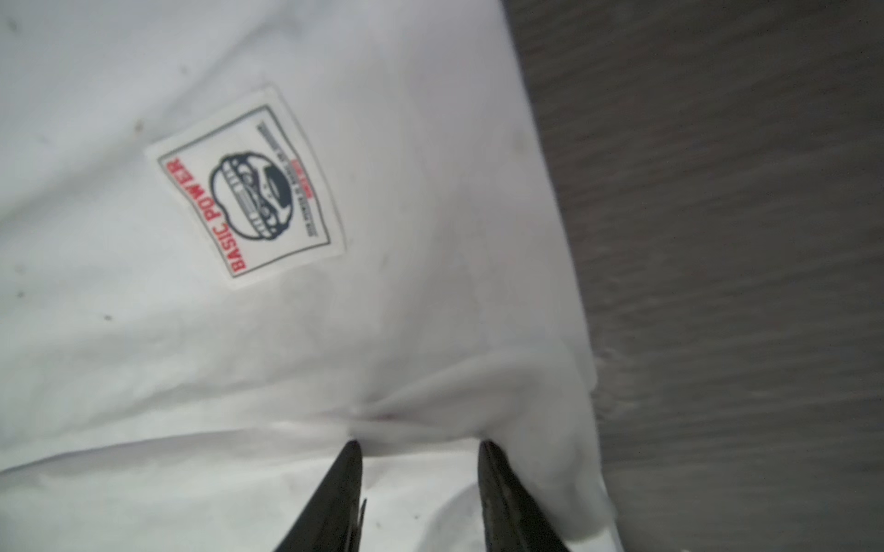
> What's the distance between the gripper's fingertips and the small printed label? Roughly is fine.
9 cm.
